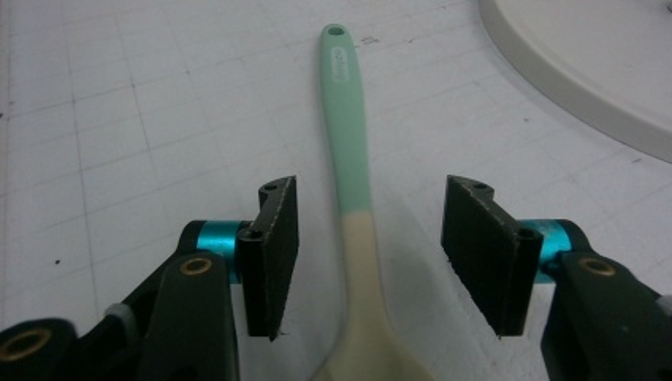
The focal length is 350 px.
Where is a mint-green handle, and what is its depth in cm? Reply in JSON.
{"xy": [339, 67], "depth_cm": 15.3}
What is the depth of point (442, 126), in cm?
14.5
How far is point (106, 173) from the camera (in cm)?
12.3
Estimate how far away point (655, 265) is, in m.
0.115
